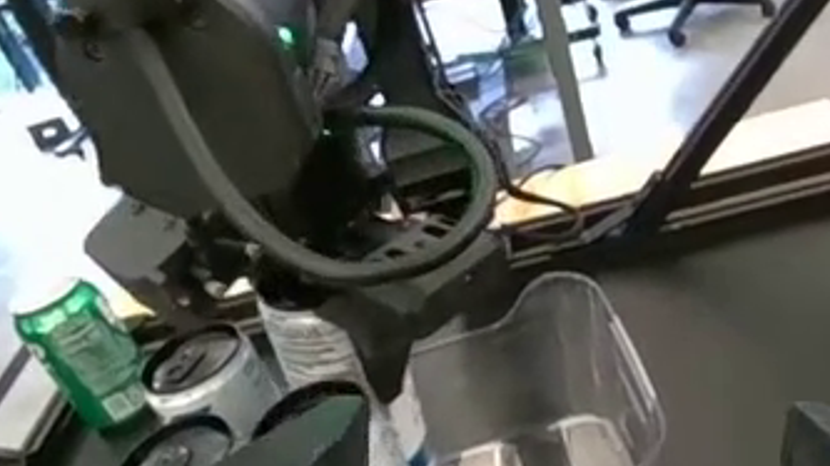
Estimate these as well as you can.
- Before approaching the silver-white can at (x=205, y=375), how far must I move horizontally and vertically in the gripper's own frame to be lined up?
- Left 163 mm; down 118 mm.
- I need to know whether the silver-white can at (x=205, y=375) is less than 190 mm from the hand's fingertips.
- No.
